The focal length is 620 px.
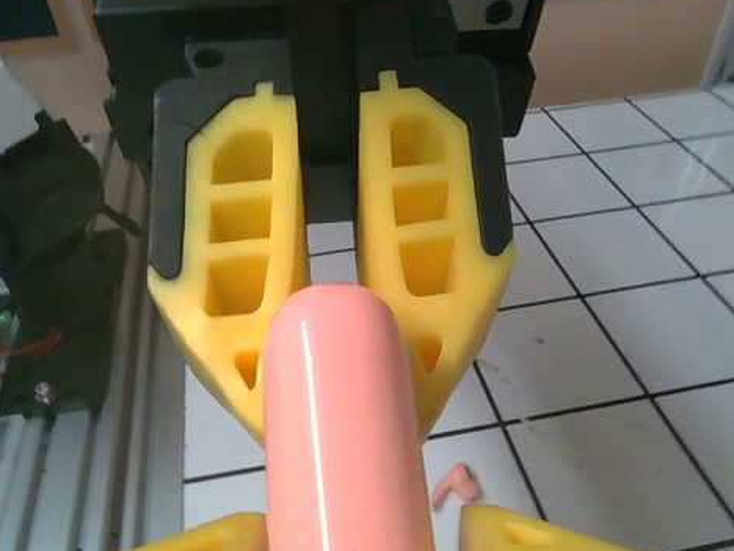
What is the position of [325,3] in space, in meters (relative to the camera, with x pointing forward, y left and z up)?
(0.127, 0.008, 0.054)

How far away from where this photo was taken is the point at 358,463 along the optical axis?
0.249ft

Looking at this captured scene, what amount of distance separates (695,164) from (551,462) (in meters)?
0.396

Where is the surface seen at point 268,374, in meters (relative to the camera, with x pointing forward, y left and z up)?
(0.087, 0.014, -0.014)

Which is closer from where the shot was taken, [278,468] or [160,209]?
[278,468]

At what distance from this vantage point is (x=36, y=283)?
415mm

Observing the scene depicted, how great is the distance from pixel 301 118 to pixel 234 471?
27.6 cm

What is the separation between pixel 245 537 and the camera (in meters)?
0.077

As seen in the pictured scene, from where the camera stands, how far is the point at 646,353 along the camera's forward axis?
0.429 meters

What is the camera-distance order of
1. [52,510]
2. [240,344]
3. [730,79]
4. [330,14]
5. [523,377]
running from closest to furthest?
[240,344] → [330,14] → [52,510] → [523,377] → [730,79]

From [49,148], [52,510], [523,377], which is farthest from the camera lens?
[523,377]

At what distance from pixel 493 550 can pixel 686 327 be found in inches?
16.98

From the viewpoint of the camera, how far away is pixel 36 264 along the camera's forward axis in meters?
0.405

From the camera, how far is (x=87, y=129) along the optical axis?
70.2cm

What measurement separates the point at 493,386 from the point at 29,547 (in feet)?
0.971

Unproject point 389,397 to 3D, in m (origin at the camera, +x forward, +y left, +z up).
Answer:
(0.082, -0.003, -0.016)

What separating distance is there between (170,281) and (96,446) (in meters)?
0.329

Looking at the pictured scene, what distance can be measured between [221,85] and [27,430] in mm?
360

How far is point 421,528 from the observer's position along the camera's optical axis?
0.248 ft

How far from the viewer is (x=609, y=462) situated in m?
0.364

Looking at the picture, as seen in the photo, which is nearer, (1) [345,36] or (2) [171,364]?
(1) [345,36]

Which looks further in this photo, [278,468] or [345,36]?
[345,36]

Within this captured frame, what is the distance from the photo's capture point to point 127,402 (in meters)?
0.414
